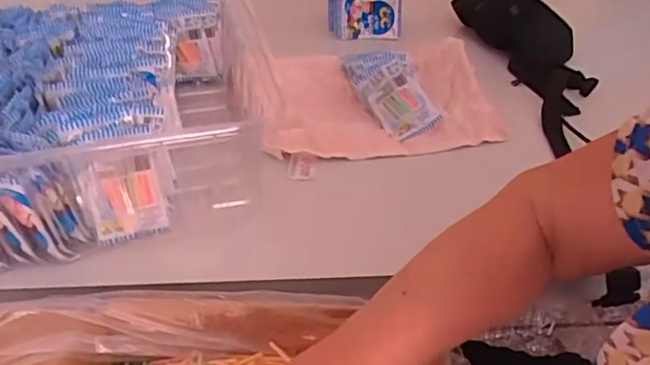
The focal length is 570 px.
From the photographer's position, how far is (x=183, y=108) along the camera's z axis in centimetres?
74.8

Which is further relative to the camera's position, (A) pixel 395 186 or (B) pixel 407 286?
(A) pixel 395 186

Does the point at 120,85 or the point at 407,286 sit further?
the point at 120,85

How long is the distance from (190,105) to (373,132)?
242 millimetres

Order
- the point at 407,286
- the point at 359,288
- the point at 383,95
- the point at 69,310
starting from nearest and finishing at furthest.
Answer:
1. the point at 407,286
2. the point at 69,310
3. the point at 359,288
4. the point at 383,95

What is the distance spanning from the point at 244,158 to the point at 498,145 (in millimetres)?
304

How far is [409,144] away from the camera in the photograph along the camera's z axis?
0.667m

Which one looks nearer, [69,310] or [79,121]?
[69,310]

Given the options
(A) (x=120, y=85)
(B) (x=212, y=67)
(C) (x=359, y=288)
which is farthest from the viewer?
(B) (x=212, y=67)

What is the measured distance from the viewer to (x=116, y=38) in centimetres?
69.8

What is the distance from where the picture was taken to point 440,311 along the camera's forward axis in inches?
14.52

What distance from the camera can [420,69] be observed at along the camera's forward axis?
2.516 ft

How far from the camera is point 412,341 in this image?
0.369 meters

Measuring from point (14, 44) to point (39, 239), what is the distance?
27.3 centimetres

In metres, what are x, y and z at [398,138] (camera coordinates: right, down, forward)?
(0.089, -0.053, 0.676)

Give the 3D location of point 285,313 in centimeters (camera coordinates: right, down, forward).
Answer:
(-3.0, 10.3, 45.8)

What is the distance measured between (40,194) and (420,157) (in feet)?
1.273

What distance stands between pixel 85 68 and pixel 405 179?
0.372 metres

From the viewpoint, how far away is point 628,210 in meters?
0.310

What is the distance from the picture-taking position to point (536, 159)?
26.59 inches

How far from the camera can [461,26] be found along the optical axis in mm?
972

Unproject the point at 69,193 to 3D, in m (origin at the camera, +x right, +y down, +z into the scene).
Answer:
(-0.225, 0.009, 0.522)

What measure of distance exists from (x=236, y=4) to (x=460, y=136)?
316 millimetres
